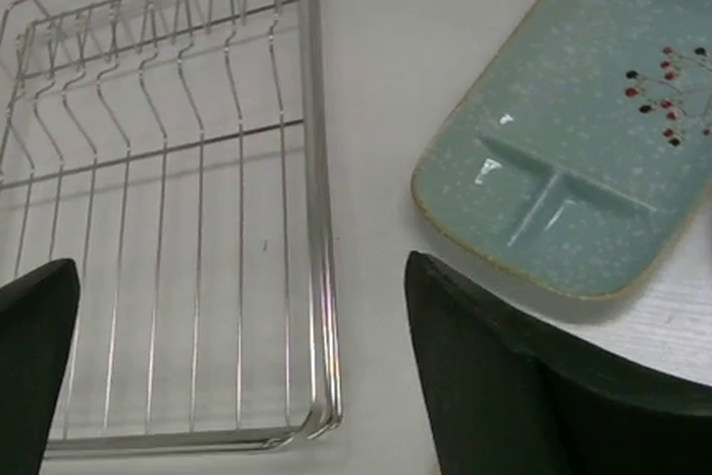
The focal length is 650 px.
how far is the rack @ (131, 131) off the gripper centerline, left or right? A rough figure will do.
Left 100 mm
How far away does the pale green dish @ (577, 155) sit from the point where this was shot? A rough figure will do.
~364 mm
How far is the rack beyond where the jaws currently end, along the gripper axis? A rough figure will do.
~292 mm
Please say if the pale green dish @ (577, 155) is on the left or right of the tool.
Right
